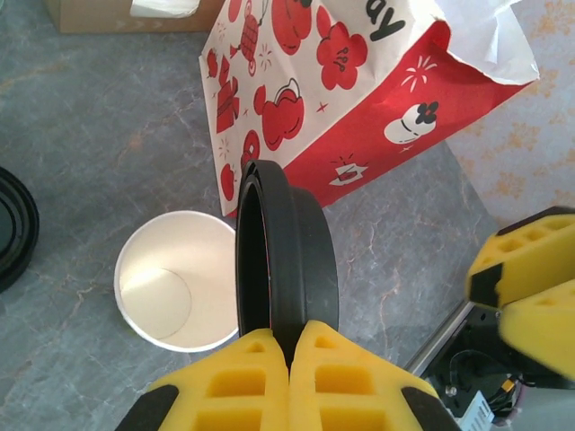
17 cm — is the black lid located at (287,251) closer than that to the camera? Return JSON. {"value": true}
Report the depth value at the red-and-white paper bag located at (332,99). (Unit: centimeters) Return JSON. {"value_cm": 22.7}
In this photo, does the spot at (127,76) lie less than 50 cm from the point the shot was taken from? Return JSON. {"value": true}
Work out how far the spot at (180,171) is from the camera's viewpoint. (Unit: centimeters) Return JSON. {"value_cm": 36.3}
